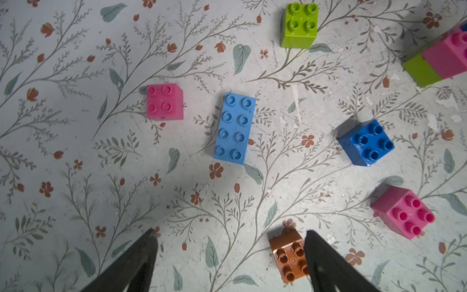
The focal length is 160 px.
Q1. If we keep only the pixel columns to the right of the pink brick at [164, 94]'s center, is the lego at [399, 208]'s center kept? Format: JSON
A1. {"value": "yes"}

Q2. Sweeping the gripper from the image's right edge toward its left edge, which object does it meet first, the lego at [399, 208] or the orange plastic brick at [287, 244]? Format: JSON
A2. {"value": "the lego"}

Q3. If I put my fingers on the left side of the pink brick at [164, 94], from the camera's view, are they between the pink brick at [164, 94] and the orange plastic brick at [287, 244]? Format: JSON
A3. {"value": "no"}

